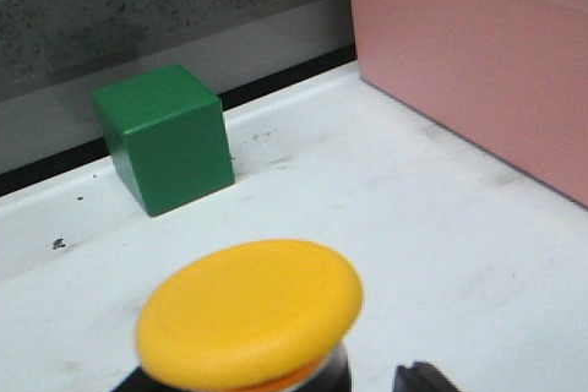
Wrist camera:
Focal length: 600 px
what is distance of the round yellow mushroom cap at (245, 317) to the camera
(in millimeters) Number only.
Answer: 99
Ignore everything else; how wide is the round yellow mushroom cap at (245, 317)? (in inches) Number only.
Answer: 1.5
